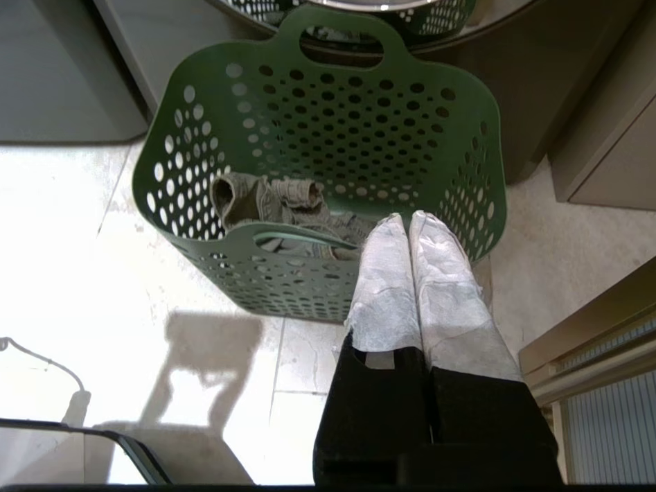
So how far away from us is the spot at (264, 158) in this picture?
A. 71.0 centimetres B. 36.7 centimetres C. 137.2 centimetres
A.
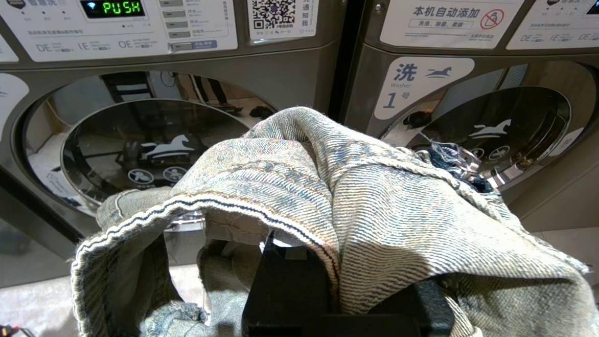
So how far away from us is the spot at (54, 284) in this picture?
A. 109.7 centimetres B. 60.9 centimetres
A.
